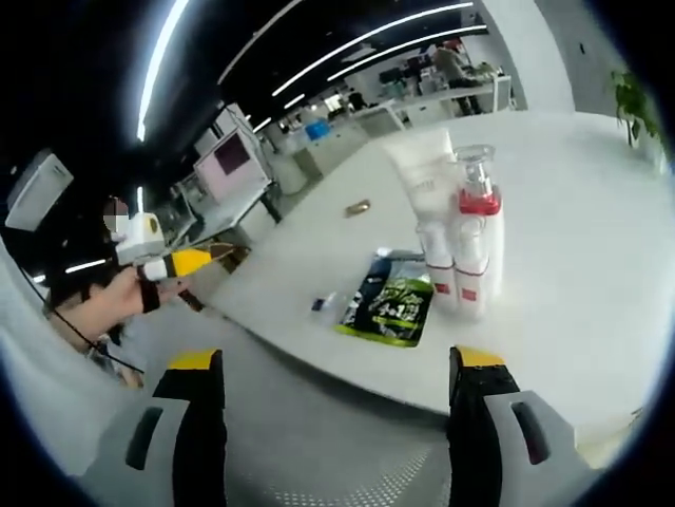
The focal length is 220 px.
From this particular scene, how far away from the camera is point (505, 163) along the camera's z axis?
38.4 centimetres

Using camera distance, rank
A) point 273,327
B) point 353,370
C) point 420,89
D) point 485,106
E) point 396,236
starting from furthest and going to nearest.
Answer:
point 420,89 > point 485,106 > point 396,236 > point 273,327 > point 353,370

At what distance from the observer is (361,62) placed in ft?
12.708

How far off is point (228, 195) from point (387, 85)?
5372mm

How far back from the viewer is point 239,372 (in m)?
0.311

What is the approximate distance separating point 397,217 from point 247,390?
0.417 meters

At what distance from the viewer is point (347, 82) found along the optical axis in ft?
14.276

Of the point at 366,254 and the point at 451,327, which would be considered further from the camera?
the point at 366,254

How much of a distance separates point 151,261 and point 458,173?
341mm

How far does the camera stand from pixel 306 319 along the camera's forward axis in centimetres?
33.9

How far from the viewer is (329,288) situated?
370mm

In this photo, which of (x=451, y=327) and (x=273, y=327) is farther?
(x=273, y=327)

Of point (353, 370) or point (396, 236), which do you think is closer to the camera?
point (353, 370)

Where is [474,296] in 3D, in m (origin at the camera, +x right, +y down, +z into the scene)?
(0.128, 0.039, 0.173)

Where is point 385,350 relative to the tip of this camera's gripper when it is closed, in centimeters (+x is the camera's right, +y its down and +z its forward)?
(4.7, 5.6, 10.9)

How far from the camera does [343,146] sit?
261.2 cm

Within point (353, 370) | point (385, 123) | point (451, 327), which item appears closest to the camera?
point (451, 327)

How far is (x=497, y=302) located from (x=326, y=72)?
5991 mm

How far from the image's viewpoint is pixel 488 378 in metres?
0.064

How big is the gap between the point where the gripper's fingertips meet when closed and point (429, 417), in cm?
12.9

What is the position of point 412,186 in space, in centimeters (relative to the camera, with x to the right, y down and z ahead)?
(7.1, -6.1, 18.8)

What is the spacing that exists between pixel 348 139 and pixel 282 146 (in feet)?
4.695

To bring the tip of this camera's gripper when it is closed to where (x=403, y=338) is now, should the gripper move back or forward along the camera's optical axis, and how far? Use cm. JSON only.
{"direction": "forward", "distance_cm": 10.7}

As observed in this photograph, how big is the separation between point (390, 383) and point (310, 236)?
0.424 meters

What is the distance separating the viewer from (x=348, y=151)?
8.655ft

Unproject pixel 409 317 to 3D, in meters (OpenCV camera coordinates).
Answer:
(0.091, 0.077, 0.251)

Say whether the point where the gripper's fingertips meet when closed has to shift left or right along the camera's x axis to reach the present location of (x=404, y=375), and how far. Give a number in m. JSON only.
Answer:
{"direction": "right", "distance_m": 0.062}
